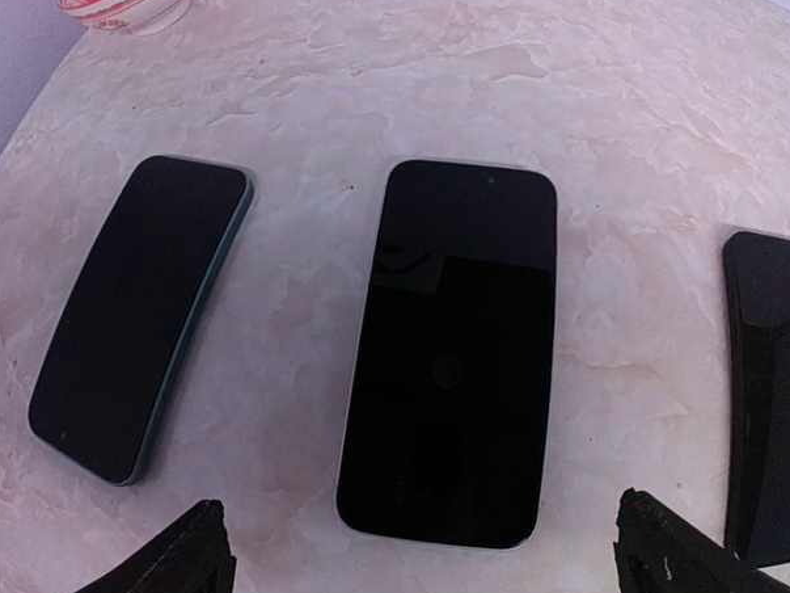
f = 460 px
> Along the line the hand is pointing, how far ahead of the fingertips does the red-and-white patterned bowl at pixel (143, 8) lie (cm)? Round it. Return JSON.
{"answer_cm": 20}
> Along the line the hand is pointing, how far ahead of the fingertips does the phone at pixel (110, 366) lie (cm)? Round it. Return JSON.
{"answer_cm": 7}
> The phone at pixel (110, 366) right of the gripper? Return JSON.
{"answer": false}
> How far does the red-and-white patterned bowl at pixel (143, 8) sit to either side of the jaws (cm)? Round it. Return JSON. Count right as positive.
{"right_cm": -17}
